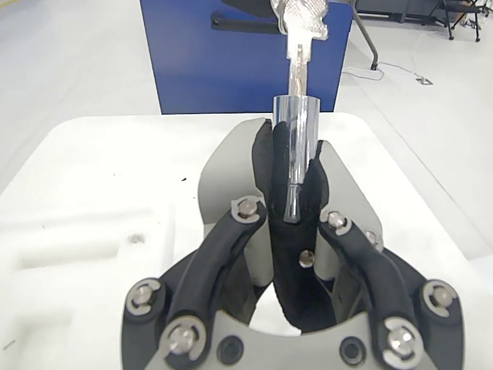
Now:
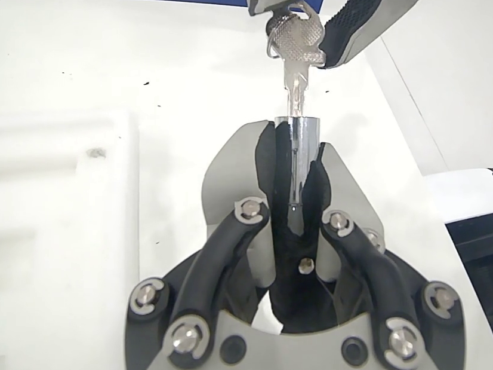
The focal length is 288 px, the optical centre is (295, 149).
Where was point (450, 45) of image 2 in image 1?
[467, 131]
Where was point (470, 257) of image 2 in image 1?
out of view
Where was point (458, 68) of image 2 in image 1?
[481, 151]
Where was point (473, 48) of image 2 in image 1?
[490, 131]
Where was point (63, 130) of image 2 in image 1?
[109, 219]
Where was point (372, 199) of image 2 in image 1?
hidden
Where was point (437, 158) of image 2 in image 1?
[481, 244]
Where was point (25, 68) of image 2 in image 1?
[82, 172]
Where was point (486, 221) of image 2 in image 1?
out of view
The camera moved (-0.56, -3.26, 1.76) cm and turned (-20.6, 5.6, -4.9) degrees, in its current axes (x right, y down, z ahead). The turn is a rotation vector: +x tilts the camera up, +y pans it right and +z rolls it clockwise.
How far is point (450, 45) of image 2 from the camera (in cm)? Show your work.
Same point in image 1: (467, 131)
Lens distortion: small
With the camera's turn undone = (467, 131) rotated by (20.6, -5.6, 4.9) degrees = (448, 39)
Parallax in y = 39 - 45 = -6 px, too small to triangulate
Depth ~ 187.8 cm
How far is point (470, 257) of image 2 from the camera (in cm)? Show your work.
Same point in image 1: out of view, so can't triangulate
Depth ~ 68.9 cm
